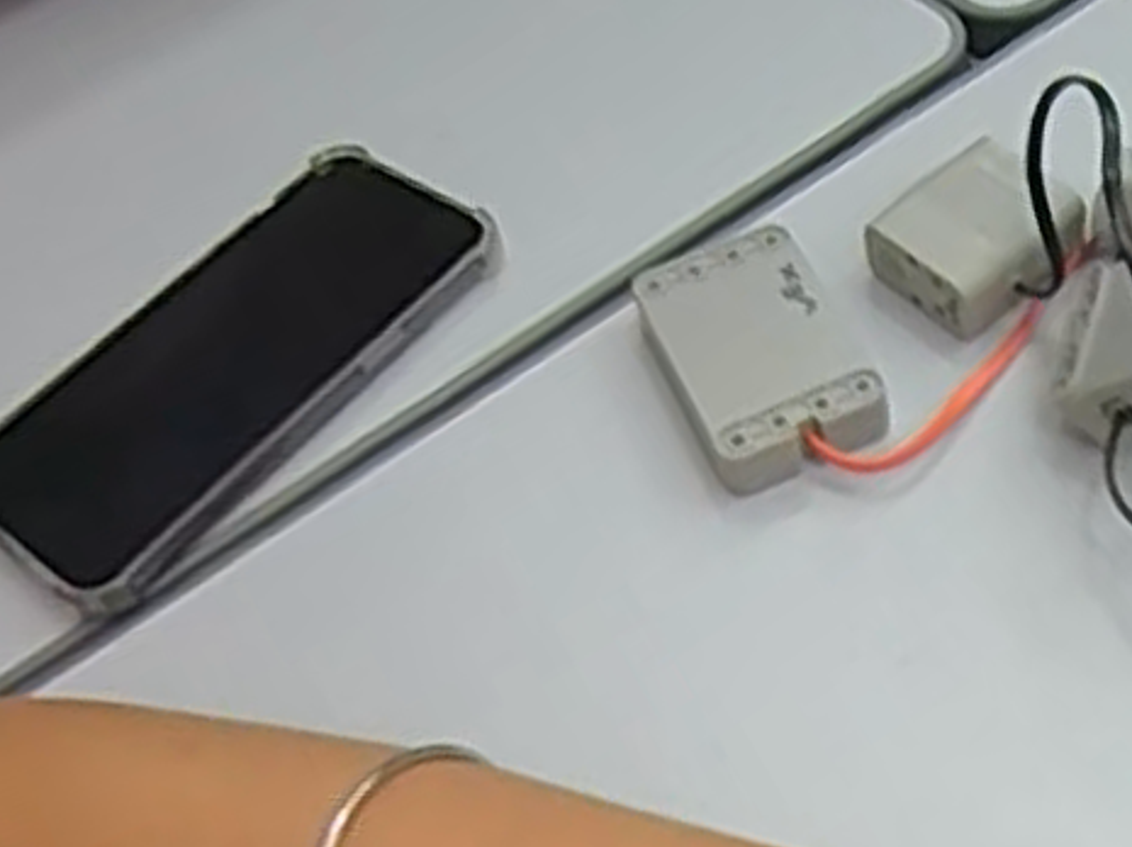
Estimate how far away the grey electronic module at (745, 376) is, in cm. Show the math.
Opposite edges: (688, 254), (800, 472)
Real size ~ 7.1 cm
Size in pixels = sqrt((800 - 688)**2 + (472 - 254)**2) = 245 px
Focal length ~ 1610 px
Depth = focal length * real size / size in pixels = 1610 * 7.1 / 245 = 46.7 cm
